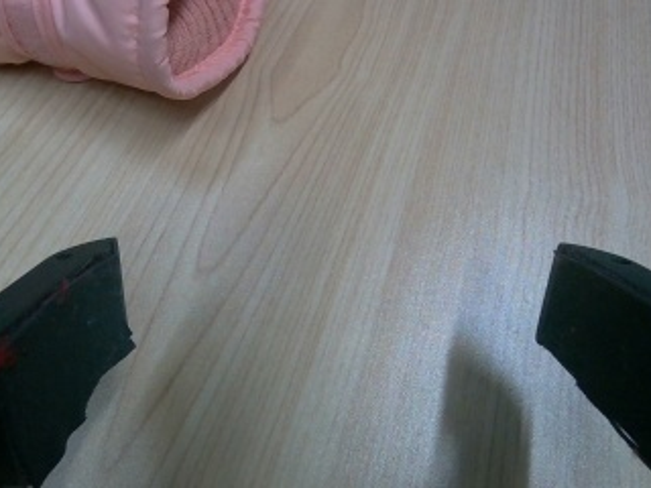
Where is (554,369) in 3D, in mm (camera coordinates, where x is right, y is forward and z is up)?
(55, 111, -30)

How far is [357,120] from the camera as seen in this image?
0.487 feet

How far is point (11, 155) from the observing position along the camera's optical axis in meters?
0.13

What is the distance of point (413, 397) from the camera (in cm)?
10.5

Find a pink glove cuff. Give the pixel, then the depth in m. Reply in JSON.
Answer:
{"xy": [200, 45], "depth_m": 0.143}

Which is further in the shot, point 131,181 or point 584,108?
point 584,108

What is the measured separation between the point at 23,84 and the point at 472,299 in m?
0.17

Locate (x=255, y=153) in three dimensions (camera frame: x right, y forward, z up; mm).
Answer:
(-22, 139, 29)

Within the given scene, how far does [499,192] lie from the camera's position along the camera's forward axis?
0.14 metres

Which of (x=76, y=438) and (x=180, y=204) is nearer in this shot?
(x=76, y=438)

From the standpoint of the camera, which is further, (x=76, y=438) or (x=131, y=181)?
(x=131, y=181)

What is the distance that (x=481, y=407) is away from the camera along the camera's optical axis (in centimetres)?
10.5

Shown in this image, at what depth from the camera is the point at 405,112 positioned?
0.15m

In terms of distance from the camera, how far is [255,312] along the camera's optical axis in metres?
0.11

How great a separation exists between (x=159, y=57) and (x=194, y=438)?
10.1 centimetres

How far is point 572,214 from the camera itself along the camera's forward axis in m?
0.13

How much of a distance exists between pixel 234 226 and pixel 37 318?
68mm

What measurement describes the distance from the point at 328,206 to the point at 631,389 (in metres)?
0.08
